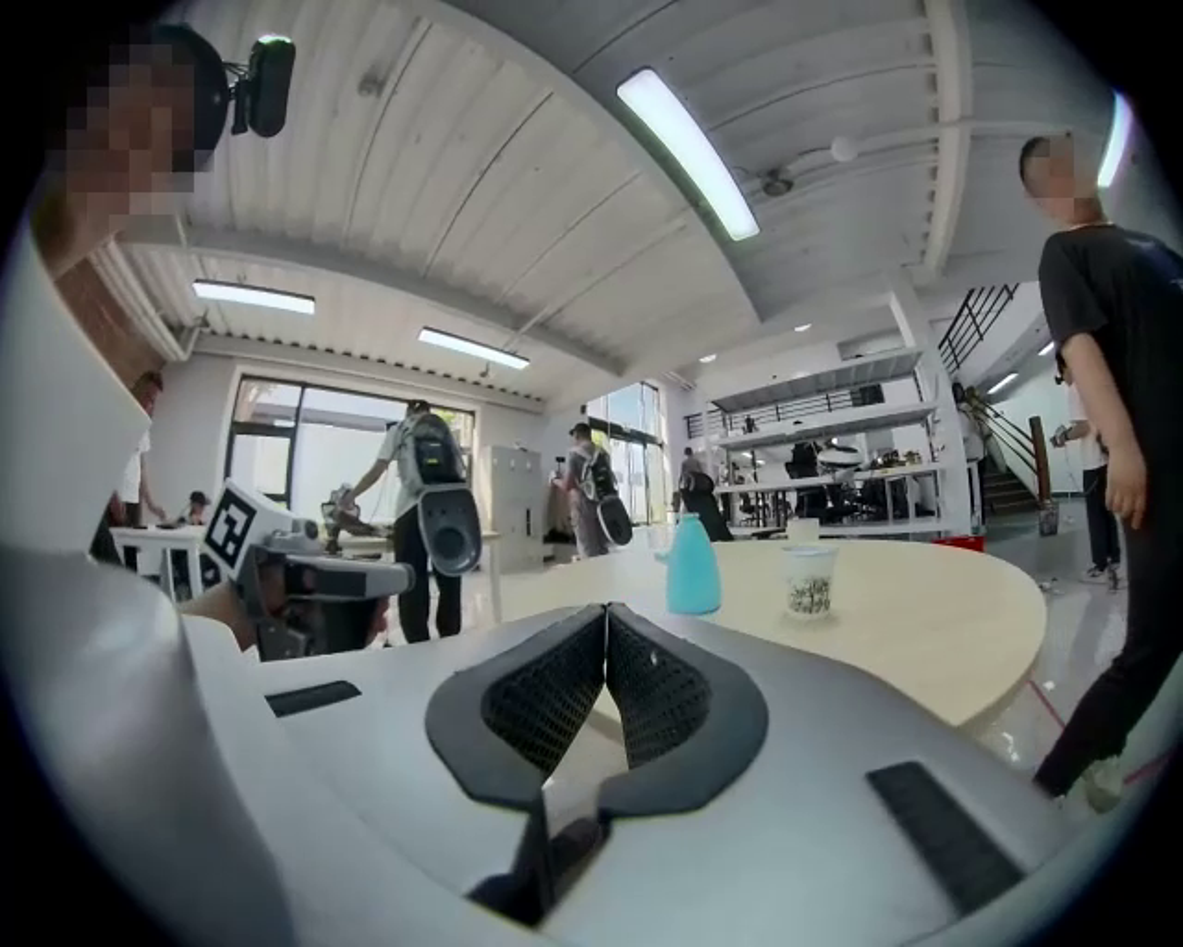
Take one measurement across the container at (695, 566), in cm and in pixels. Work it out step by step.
Actual size ≈ 7.3 cm
Edges: (666, 564), (716, 562)
Size in the image = sqrt((716 - 666)^2 + (564 - 562)^2) = 50 px
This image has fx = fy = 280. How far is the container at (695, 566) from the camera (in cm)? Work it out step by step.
Distance from the camera = focal length * actual size / size in the image = 280 * 7.3 / 50 = 40.9 cm
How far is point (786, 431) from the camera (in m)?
2.007
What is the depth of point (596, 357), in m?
3.457
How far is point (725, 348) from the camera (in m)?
2.961
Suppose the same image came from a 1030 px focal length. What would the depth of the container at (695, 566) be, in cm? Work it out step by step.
Distance from the camera = focal length * actual size / size in the image = 1030 * 7.3 / 50 = 150.4 cm
